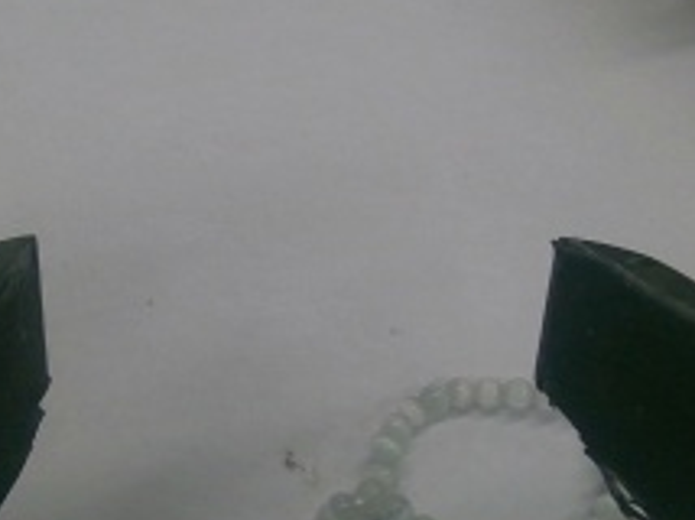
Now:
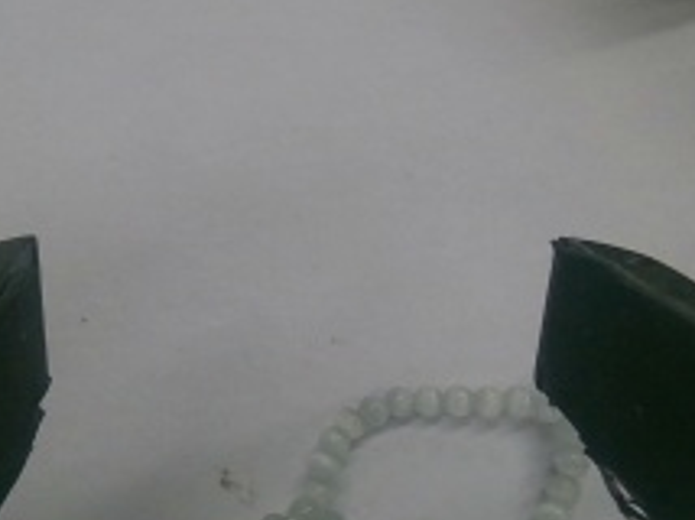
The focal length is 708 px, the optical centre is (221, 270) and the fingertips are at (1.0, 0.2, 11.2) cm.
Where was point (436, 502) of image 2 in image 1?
[497, 490]
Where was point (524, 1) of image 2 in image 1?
[577, 8]
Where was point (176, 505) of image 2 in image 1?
[235, 484]
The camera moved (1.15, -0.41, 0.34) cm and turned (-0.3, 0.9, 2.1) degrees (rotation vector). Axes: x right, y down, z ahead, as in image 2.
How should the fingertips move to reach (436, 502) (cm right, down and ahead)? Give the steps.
Same point in image 1: (497, 490)
Lens distortion: small
Without the rotation = (497, 490) rotated by (0.3, -0.9, -2.1) degrees = (492, 475)
Parallax in x = 492 - 436 = 56 px
Pixels from centre = 492 - 221 = 271 px
Depth = (focal length * move right - pixels from centre * move ahead) / parallax = (708 * 1.15 - 271 * 0.34) / 56 = (814.2 - 92.14) / 56 = 722.06 / 56 = 12.9 cm
Right of the camera = (x - centre x) * depth / focal length = (436 - 221) * 12.9 / 708 = 3.9 cm
Down from the camera = (y - centre y) * depth / focal length = (502 - 270) * 12.9 / 708 = 4.2 cm
From the fingertips = (right, down, depth) - fingertips = (3.9, 4.2, 12.9) - (1.0, 0.2, 11.2) = (2.9, 4.0, 1.7) cm
If I closed now, would that point be between the fingertips? no
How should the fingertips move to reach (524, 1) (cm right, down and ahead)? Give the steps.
Same point in image 1: (577, 8)
Lens distortion: small
Without the rotation = (577, 8) rotated by (0.3, -0.9, -2.1) degrees = (554, -7)
Parallax in x = 554 - 524 = 30 px
Pixels from centre = 554 - 221 = 333 px
Depth = (focal length * move right - pixels from centre * move ahead) / parallax = (708 * 1.15 - 333 * 0.34) / 30 = (814.2 - 113.22) / 30 = 700.98 / 30 = 23.4 cm
Right of the camera = (x - centre x) * depth / focal length = (524 - 221) * 23.4 / 708 = 10.0 cm
Down from the camera = (y - centre y) * depth / focal length = (1 - 270) * 23.4 / 708 = -8.9 cm
From the fingertips = (right, down, depth) - fingertips = (10.0, -8.9, 23.4) - (1.0, 0.2, 11.2) = (9.0, -9.1, 12.2) cm
If I closed now, would that point be between the fingertips? no
